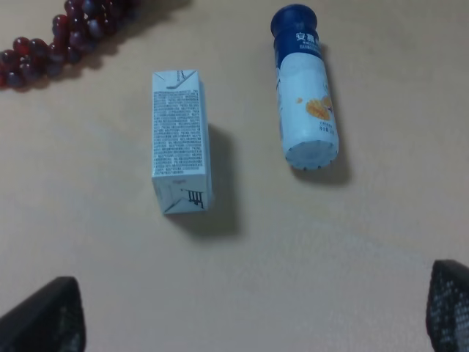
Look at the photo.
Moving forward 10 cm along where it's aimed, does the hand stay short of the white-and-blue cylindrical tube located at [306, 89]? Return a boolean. true
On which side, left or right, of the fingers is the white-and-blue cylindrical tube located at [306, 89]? right
